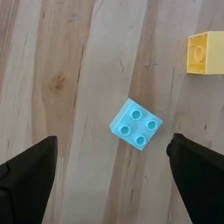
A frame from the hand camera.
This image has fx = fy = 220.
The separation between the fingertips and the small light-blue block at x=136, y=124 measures 73 mm.
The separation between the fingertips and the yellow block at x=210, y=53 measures 108 mm.
